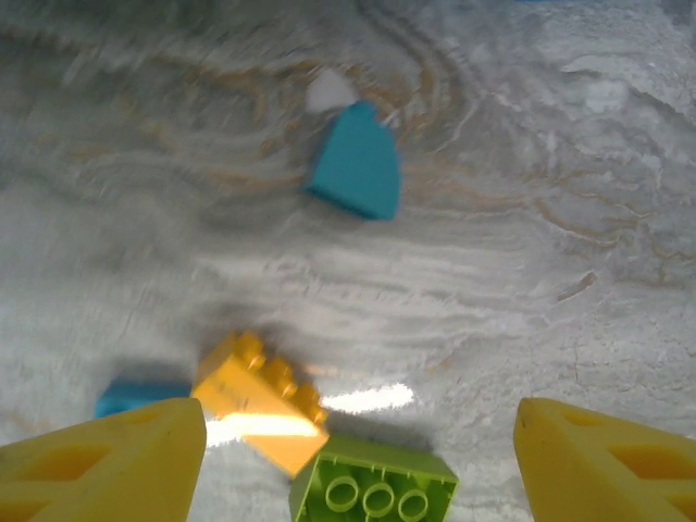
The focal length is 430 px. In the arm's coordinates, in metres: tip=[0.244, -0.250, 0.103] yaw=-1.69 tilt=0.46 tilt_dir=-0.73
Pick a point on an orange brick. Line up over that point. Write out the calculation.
Orange brick: pixel (259, 397)
Where the gripper would land: (301, 331)
Gap right in the image ≈ -0.019 m
Gap up in the image ≈ -0.014 m
Image right, in the arm's axes = (cos(yaw), sin(yaw)) = (cos(-1.69), sin(-1.69)) = (-0.119, -0.993)
Image up, in the arm's axes = (-sin(yaw), cos(yaw)) = (0.993, -0.119)
Move = gap right * image right + gap up * image up = -0.019 * (-0.119, -0.993) + (-0.014) * (0.993, -0.119) = (-0.012, 0.021) m
Goal = tip + move = (0.244, -0.250) + (-0.012, 0.021) = (0.232, -0.229) m
Distance to move = sqrt((-0.012)^2 + 0.021^2) = 0.024 m
Lined up before the move (within 0.02 m)? 0.024 >= 0.02, so no
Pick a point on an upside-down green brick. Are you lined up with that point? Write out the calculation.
Upside-down green brick: pixel (375, 484)
Where the gripper would land: (301, 331)
Gap right in the image ≈ 0.026 m
Gap up in the image ≈ -0.059 m
Image right, in the arm's axes = (cos(yaw), sin(yaw)) = (cos(-1.69), sin(-1.69)) = (-0.119, -0.993)
Image up, in the arm's axes = (-sin(yaw), cos(yaw)) = (0.993, -0.119)
Move = gap right * image right + gap up * image up = 0.026 * (-0.119, -0.993) + (-0.059) * (0.993, -0.119) = (-0.062, -0.019) m
Goal = tip + move = (0.244, -0.250) + (-0.062, -0.019) = (0.182, -0.269) m
Distance to move = sqrt((-0.062)^2 + (-0.019)^2) = 0.065 m
Lined up (within 0.02 m)? 0.065 >= 0.02, so no
